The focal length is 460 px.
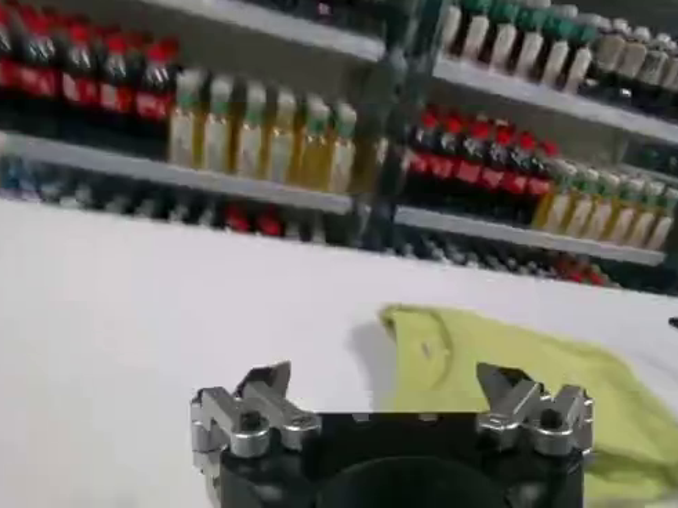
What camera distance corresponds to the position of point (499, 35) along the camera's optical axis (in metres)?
1.08

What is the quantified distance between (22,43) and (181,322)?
34.17 inches

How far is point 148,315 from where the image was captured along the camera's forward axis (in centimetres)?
38.6

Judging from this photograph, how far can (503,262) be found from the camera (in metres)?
1.42

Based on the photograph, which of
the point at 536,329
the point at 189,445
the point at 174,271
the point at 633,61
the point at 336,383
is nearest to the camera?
the point at 189,445

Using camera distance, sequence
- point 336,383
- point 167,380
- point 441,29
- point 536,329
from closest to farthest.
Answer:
point 167,380, point 336,383, point 536,329, point 441,29

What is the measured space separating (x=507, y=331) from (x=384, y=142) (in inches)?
25.39

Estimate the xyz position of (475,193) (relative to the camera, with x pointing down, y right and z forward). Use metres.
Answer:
(-0.160, 0.365, 1.200)

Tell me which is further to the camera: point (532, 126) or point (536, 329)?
point (532, 126)

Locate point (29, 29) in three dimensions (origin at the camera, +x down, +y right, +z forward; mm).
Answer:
(-444, -612, 930)

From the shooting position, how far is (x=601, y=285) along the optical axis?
134.9 cm

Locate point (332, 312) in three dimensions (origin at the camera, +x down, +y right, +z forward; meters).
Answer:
(0.059, -0.006, 0.461)

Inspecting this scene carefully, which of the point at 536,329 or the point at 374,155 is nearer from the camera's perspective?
the point at 536,329

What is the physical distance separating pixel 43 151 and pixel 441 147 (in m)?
0.89

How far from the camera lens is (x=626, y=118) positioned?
117.6 cm

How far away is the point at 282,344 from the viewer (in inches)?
15.40

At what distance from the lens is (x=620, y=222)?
128.2cm

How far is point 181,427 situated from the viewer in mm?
287

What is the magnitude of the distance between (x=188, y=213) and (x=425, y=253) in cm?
66.1

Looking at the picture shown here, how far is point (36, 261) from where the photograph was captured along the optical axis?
0.42 m

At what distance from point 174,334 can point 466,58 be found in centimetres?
100.2

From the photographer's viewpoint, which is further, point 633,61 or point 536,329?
point 633,61
